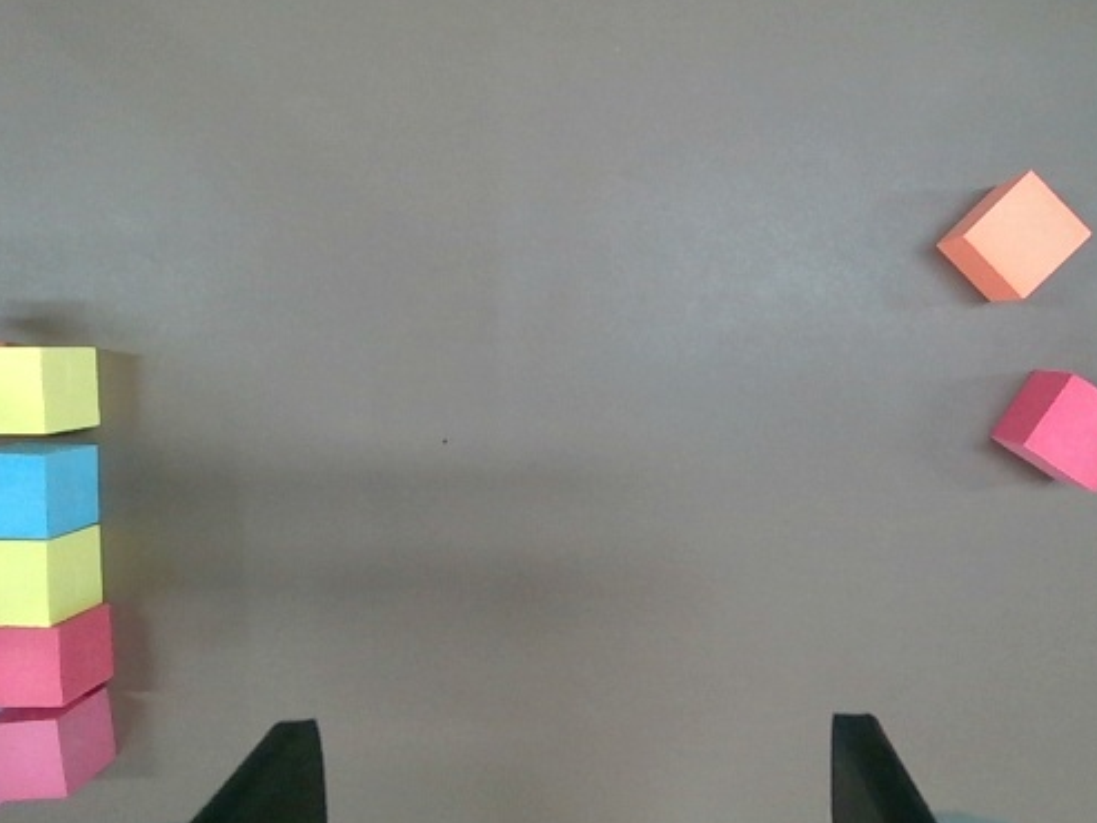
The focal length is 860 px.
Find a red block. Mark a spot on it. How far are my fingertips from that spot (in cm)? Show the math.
Where the fingertips would meet: pixel (578, 732), depth ~ 16.4 cm
Red block: pixel (30, 666), depth ~ 61.3 cm
Ahead = object depth - fingertip depth = 61.3 - 16.4 = 44.9 cm
Right of the fingertips ~ -42.4 cm
Down from the fingertips ~ 11.8 cm
Straight-line distance = sqrt(ahead**2 + right**2 + down**2) = sqrt(44.9**2 + (-42.4)**2 + 11.8**2) = 62.9 cm
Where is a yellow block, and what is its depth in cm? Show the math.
Position in the image: (38, 581)
Opposite edges: (31, 540), (36, 625)
Apparent size = sqrt((36 - 31)**2 + (625 - 540)**2) = 85 px
Actual size ~ 6.1 cm
Distance = focal length * actual size / apparent size = 860 * 6.1 / 85 = 61.7 cm
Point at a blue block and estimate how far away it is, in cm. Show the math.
Position in the image: (30, 488)
Opposite edges: (31, 443), (31, 539)
Apparent size = 539 - 443 = 96 px
Actual size ~ 6.8 cm
Distance = focal length * actual size / apparent size = 860 * 6.8 / 96 = 60.9 cm
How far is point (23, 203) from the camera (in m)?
0.639
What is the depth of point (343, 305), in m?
0.644
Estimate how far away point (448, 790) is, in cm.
68.0
